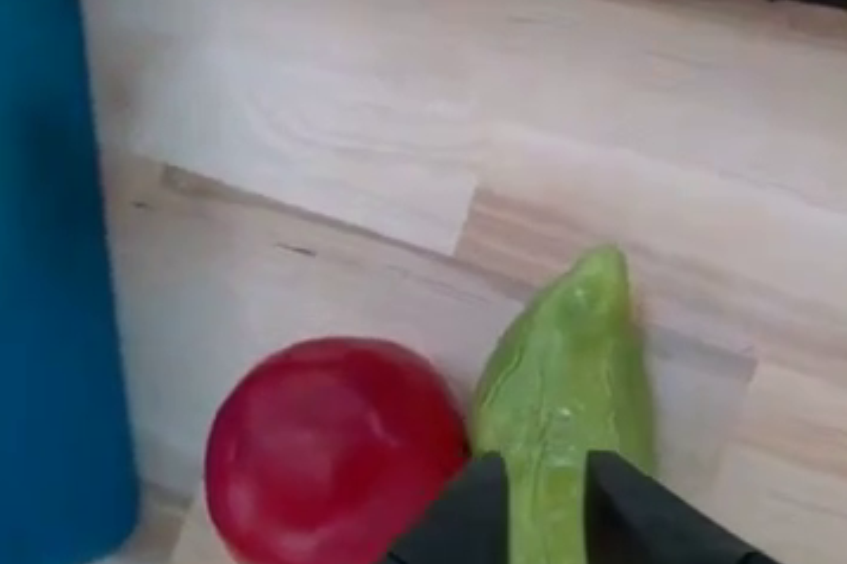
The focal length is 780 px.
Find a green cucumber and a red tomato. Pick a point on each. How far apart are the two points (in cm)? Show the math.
Green cucumber: pixel (565, 396), depth ≈ 18.9 cm
Red tomato: pixel (338, 437), depth ≈ 18.2 cm
Gap across the image ≈ 5.5 cm
Depth gap = 18.9 − 18.2 = 0.7 cm
Straight-line distance = √(gap across the image² + depth gap²) = √(5.5² + 0.7²) = 5.5 cm
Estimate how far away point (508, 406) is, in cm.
19.4
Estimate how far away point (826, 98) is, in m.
0.20
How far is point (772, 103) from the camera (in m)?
0.21
